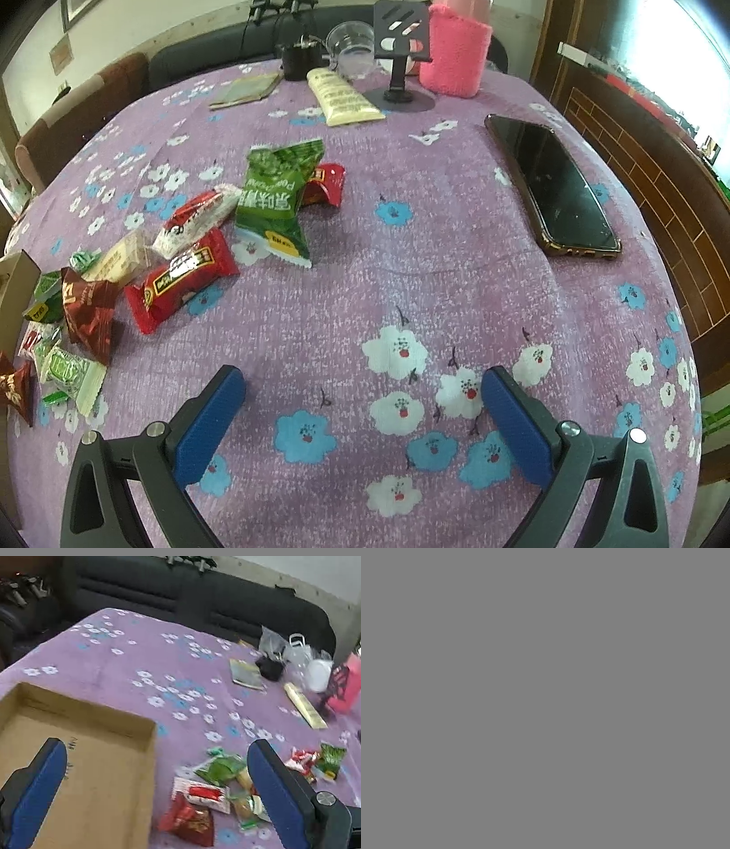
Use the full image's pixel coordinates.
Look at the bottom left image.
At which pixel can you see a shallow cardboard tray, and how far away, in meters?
(94, 812), 0.263 meters

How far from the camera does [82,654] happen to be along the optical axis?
1.664ft

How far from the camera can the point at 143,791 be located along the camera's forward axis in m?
0.28

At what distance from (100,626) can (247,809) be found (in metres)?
0.54

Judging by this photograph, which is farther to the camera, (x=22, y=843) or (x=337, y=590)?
(x=337, y=590)

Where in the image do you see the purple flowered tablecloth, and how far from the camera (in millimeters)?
(126, 672), 514 millimeters

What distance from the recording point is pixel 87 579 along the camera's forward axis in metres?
1.47

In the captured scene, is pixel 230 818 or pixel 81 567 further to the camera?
pixel 81 567

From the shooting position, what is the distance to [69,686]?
42.0 centimetres

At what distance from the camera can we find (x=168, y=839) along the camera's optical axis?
26.8 cm

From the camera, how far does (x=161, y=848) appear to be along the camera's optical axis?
25.7 cm

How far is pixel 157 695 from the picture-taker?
0.48 metres

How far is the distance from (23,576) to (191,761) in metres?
1.44

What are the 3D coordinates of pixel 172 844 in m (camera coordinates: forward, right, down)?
(0.264, -0.005, 0.153)

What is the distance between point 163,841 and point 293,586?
183.1cm

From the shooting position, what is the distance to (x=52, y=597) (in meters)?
1.40

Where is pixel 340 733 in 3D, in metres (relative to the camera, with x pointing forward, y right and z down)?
(0.539, 0.360, 0.079)

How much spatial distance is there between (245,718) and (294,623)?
133.0 centimetres

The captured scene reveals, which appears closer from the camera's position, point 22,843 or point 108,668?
point 22,843
